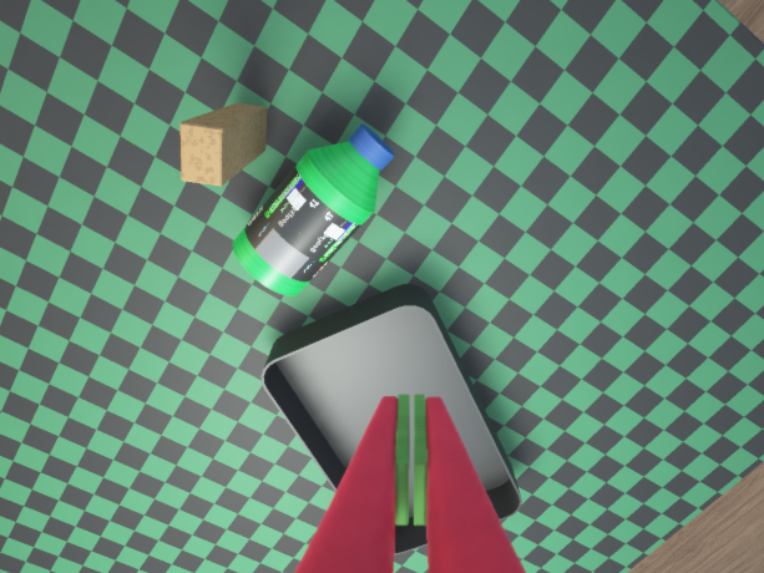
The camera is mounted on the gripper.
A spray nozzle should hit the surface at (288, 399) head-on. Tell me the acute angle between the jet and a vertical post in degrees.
90
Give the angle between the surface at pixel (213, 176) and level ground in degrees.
1
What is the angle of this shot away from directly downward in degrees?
24
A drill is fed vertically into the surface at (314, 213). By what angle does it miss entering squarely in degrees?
4
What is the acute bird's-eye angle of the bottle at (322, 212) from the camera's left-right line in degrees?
48
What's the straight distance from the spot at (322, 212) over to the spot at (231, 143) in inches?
2.9
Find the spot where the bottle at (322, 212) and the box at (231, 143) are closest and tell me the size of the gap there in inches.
0.9
